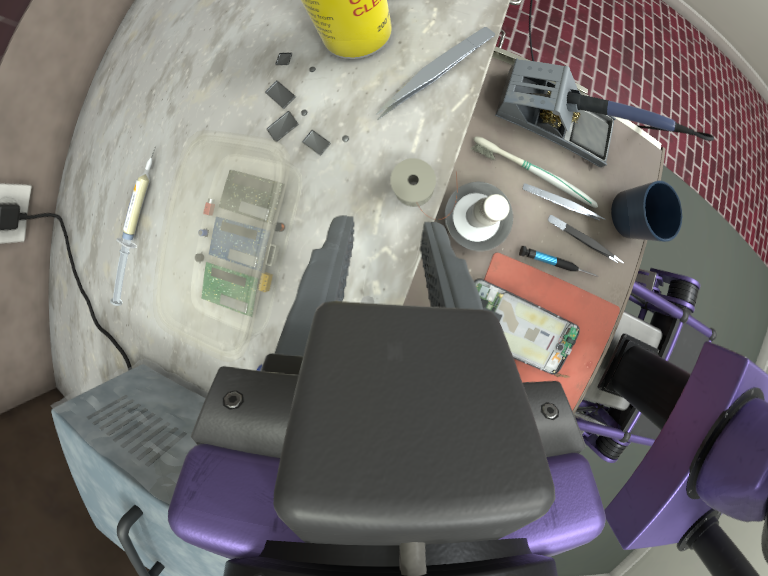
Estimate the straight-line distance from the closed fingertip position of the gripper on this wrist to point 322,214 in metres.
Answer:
0.103

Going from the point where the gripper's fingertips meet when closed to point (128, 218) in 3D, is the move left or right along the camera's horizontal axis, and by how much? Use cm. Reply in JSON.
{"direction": "left", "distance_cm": 27.6}

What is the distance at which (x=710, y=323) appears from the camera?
944mm

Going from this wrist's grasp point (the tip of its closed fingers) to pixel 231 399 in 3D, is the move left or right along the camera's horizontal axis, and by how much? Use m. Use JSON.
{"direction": "left", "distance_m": 0.033}

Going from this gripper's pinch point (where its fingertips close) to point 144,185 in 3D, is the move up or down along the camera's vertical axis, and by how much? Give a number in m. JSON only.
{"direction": "up", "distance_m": 0.079}

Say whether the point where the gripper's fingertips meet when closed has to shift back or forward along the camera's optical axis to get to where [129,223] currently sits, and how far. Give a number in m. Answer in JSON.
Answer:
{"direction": "forward", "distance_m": 0.093}

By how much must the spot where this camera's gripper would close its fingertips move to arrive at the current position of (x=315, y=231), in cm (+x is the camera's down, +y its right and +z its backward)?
(-1.7, -5.8, -8.6)

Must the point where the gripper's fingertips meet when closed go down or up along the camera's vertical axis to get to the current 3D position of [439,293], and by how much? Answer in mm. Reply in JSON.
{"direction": "down", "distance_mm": 31}

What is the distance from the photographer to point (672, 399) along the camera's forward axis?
312mm

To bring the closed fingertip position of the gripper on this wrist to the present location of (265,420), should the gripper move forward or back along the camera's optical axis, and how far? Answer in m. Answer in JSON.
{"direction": "back", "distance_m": 0.112}

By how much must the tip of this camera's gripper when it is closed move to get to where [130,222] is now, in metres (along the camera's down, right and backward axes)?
(-0.041, -0.275, -0.093)

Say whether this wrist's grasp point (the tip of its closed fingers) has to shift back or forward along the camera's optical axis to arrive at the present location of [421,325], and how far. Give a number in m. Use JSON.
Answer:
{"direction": "back", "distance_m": 0.119}

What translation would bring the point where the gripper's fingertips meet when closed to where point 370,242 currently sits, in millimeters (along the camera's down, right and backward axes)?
(-7, -13, -83)

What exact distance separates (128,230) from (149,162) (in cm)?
7.7

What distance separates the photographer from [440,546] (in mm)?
31

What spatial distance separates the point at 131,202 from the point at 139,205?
0.40 inches

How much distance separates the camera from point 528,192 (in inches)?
13.63

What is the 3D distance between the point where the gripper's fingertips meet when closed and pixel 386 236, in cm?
8.2

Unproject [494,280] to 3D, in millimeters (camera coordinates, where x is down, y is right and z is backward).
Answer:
(-9, 133, -364)

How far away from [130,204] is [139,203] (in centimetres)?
1.1
